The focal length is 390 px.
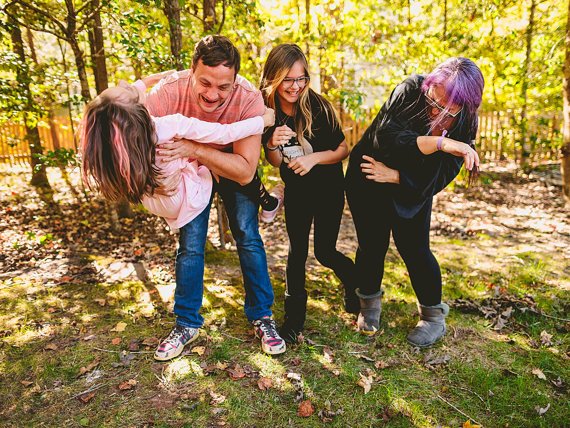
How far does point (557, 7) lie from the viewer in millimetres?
6892

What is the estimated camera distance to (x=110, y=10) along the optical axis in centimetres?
345

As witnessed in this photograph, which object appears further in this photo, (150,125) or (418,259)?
(418,259)

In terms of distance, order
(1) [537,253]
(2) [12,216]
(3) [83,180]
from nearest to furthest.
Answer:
1. (3) [83,180]
2. (1) [537,253]
3. (2) [12,216]

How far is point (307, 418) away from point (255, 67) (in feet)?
12.8

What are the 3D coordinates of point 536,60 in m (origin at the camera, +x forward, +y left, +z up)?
(6.49, -4.19, 2.55)

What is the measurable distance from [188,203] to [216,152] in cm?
34

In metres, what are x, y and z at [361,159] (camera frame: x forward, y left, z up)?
(2.61, -0.51, 0.36)

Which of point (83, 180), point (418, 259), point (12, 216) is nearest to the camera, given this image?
point (83, 180)

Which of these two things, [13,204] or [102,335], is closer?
[102,335]

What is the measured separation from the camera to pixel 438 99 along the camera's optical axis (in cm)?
208

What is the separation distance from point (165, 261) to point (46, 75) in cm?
214

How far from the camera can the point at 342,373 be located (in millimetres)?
2367

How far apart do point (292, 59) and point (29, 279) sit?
9.99 ft

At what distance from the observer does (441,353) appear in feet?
8.31

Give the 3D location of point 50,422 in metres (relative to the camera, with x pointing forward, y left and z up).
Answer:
(1.99, 1.17, -1.04)

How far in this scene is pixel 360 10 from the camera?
570cm

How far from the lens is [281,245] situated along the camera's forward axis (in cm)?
473

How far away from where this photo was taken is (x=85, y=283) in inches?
139

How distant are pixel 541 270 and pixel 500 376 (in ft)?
5.91

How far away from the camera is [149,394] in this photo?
2.20 m

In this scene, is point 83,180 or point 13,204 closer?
point 83,180

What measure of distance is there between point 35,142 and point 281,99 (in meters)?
4.04
